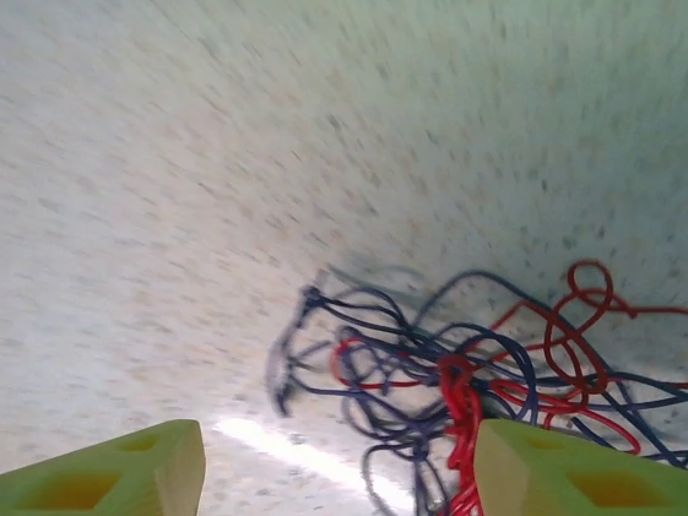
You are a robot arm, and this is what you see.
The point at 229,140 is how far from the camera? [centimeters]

20.5

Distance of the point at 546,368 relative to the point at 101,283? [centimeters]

19.5

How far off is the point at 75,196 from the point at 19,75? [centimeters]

7.9

